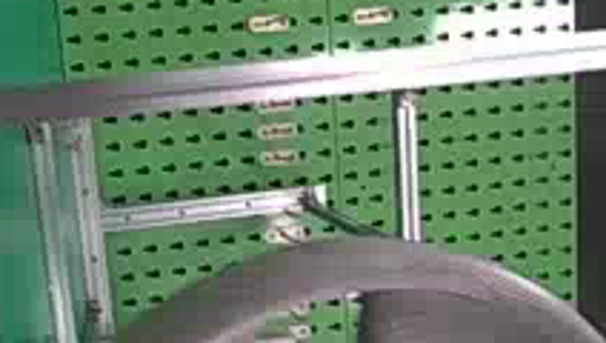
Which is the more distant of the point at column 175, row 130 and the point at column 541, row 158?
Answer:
the point at column 541, row 158
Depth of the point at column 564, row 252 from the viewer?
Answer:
1.37 m
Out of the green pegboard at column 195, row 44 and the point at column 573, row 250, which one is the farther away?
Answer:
the point at column 573, row 250
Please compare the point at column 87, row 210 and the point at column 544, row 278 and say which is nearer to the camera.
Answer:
the point at column 87, row 210
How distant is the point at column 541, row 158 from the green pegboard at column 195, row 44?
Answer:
0.72 m
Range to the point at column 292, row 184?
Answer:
1.19 m
